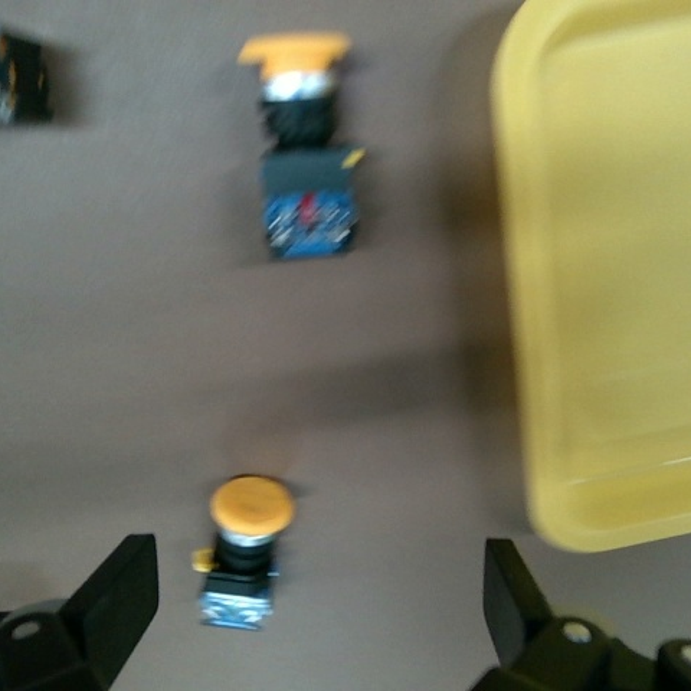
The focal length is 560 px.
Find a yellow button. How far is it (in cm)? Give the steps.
Position in the image: (252, 504)
Edges: (210, 506), (294, 506)
Span in the image = 294 - 210 = 84 px
Physical span ≈ 4.1 cm
Distance from the camera = focal length × physical span / span in the image = 560 × 4.1 / 84 = 27.3 cm
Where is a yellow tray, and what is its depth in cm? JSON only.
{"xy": [658, 121], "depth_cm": 24.0}
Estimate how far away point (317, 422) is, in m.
0.284
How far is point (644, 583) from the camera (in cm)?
34.5
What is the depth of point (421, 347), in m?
0.272
